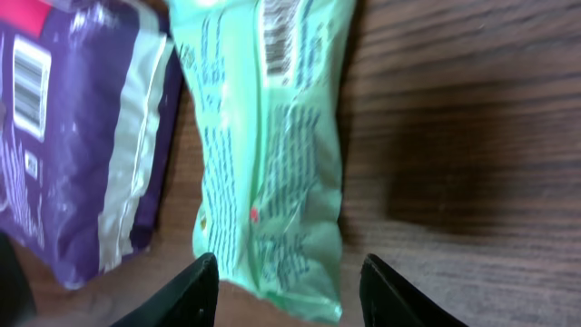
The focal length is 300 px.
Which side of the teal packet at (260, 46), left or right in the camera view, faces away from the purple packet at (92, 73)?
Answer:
Right
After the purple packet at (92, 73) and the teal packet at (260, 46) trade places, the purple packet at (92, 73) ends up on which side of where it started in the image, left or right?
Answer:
Right
